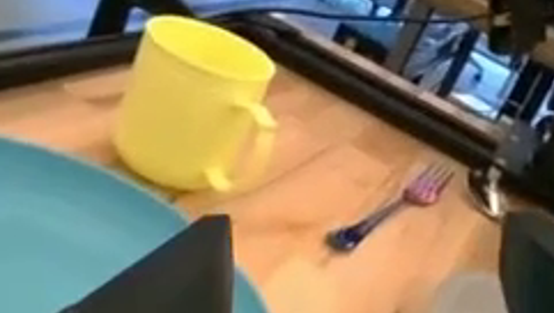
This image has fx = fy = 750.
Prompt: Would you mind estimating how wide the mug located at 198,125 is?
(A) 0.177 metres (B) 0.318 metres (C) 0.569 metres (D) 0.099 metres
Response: (D)

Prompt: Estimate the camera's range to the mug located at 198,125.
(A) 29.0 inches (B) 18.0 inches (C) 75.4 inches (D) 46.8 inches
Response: (B)

